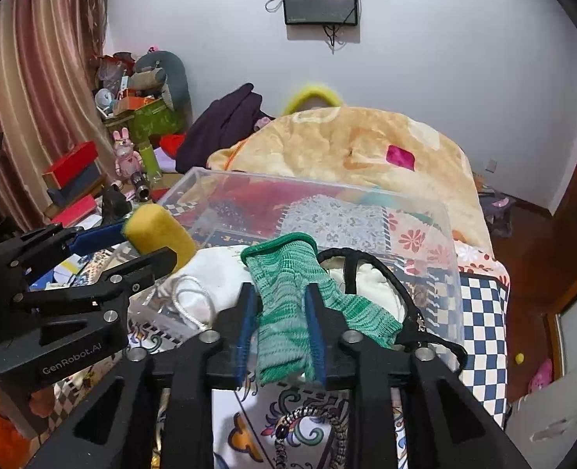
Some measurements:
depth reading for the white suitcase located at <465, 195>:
White suitcase not visible
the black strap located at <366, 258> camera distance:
7.8 in
